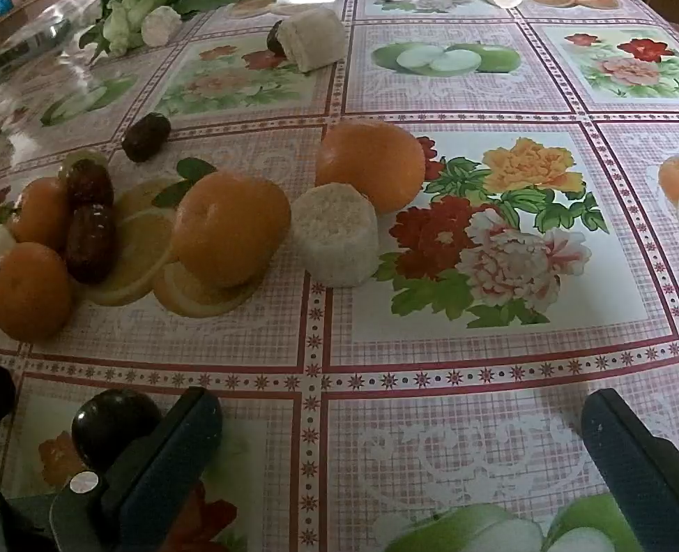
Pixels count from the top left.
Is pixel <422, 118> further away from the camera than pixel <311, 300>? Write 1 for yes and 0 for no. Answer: 1
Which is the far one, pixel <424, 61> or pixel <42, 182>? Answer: pixel <424, 61>
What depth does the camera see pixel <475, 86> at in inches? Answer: 7.7
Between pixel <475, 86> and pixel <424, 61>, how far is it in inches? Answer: 1.5
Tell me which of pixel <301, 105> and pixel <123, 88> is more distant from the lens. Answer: pixel <123, 88>
